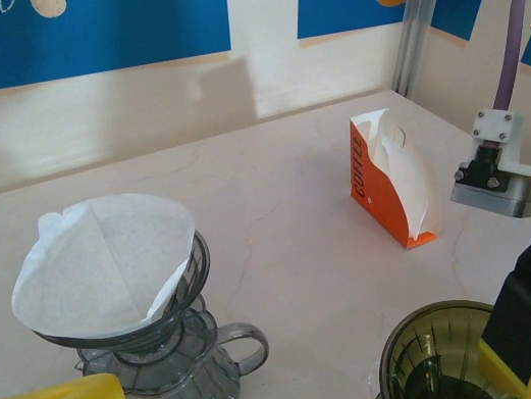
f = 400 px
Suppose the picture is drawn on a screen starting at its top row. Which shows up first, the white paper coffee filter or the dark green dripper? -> the white paper coffee filter
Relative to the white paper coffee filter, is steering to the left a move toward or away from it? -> toward
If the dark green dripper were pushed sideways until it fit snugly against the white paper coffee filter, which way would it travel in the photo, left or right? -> left
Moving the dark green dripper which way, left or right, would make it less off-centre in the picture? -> left
